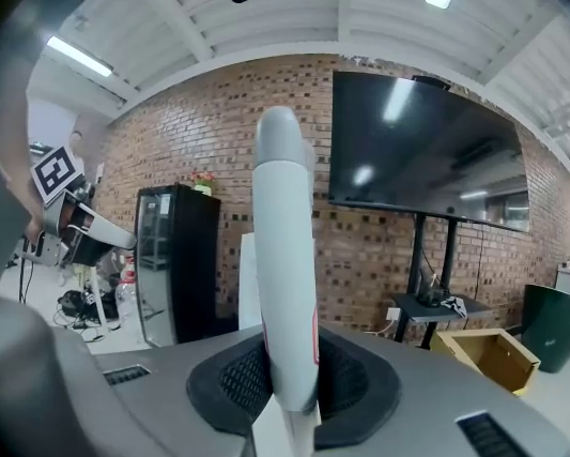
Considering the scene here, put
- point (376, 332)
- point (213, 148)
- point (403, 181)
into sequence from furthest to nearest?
point (213, 148) → point (376, 332) → point (403, 181)

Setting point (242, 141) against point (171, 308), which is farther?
point (242, 141)

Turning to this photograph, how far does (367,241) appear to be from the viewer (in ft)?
3.145

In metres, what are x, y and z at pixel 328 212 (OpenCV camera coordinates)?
(0.281, -0.105, 1.017)

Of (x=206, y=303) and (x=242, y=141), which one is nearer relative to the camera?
(x=206, y=303)

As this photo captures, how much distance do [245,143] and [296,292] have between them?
131.7 centimetres

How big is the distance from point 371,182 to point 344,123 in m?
0.293

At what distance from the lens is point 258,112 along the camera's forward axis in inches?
45.03

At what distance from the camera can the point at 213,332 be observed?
99.3cm

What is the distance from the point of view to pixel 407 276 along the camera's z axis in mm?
891

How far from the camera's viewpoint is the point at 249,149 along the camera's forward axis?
114.7cm

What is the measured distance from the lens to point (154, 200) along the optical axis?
31.72 inches

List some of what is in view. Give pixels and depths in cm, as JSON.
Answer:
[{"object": "smooth white handle", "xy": [283, 233], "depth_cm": 6.9}]

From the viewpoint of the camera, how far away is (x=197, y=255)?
963mm

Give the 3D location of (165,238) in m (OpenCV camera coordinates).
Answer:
(-0.648, 0.045, 0.775)

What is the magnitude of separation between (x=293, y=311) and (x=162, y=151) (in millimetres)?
1982

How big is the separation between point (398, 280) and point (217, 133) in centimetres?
178.0

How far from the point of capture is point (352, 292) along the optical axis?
3.187 feet
